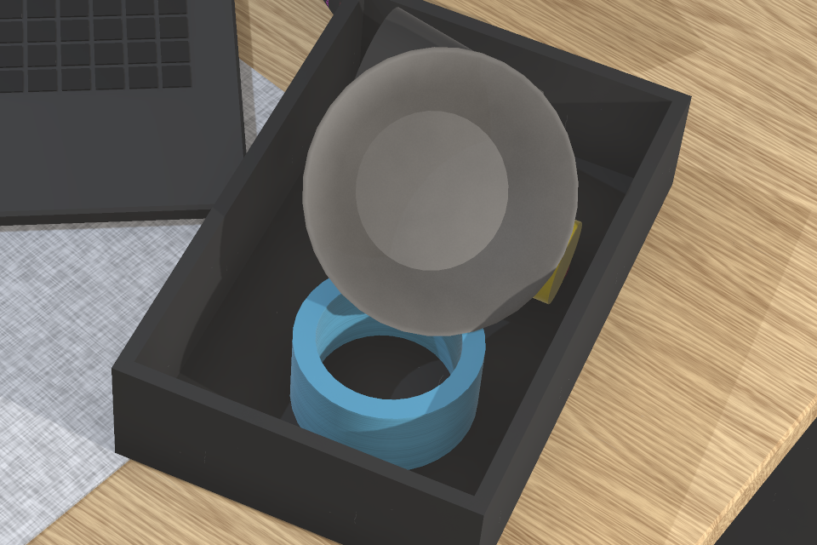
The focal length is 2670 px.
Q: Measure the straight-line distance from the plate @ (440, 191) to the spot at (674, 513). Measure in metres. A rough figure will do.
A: about 0.2m
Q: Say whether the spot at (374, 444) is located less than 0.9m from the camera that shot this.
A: no
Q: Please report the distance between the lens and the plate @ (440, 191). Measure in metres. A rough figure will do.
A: about 1.4m
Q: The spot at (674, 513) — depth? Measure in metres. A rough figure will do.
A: about 1.4m
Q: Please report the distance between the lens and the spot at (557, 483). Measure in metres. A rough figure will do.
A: about 1.4m
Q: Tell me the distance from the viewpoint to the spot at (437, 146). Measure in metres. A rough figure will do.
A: about 1.4m
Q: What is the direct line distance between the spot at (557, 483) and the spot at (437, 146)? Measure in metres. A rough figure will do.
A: about 0.2m
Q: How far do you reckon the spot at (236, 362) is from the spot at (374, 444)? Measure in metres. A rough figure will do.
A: about 0.1m
